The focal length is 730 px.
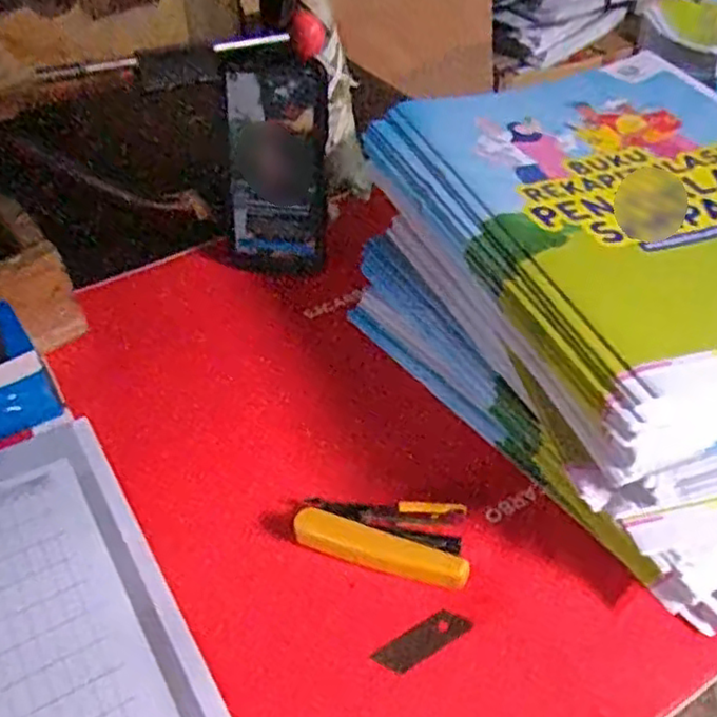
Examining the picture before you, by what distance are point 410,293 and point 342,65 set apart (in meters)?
0.187

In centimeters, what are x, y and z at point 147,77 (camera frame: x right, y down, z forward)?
(-13.8, -18.3, 47.7)

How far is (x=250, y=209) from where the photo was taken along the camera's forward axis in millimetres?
588

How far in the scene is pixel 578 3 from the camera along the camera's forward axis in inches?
64.06

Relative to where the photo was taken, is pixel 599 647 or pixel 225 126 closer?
pixel 599 647

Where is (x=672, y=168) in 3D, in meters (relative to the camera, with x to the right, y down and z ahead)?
(0.209, -0.127, 0.488)

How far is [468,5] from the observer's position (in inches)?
58.12

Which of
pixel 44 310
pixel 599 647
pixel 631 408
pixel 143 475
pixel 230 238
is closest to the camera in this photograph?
pixel 631 408

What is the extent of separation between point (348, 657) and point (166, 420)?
0.244m

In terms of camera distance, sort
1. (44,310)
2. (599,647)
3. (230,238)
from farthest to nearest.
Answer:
(230,238) > (44,310) > (599,647)

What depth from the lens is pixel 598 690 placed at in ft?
1.231

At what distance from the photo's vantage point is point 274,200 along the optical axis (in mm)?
589

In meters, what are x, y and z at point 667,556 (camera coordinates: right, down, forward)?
(0.155, 0.099, 0.368)

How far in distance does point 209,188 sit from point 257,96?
86 millimetres

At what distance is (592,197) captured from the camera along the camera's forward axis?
0.466m

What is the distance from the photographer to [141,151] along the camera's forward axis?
526 millimetres

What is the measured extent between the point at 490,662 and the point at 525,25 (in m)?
1.532

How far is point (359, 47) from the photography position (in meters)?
1.375

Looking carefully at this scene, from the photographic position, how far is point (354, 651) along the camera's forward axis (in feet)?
1.273

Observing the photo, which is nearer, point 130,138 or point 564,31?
point 130,138

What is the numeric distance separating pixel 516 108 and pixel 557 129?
3.7 cm

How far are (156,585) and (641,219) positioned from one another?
0.359 meters

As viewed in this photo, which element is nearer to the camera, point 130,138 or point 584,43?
point 130,138
